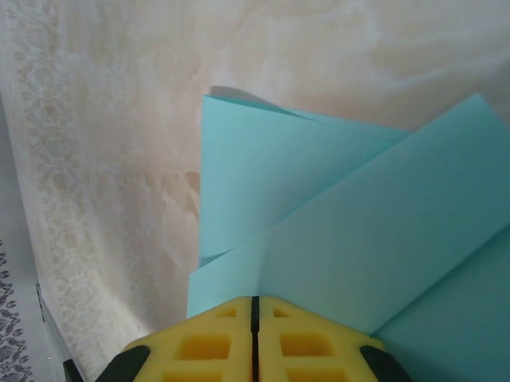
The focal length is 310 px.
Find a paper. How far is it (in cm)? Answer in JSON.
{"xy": [365, 247], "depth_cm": 6.6}
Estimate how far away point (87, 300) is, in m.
0.280
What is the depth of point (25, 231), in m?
0.540
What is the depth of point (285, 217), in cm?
8.1
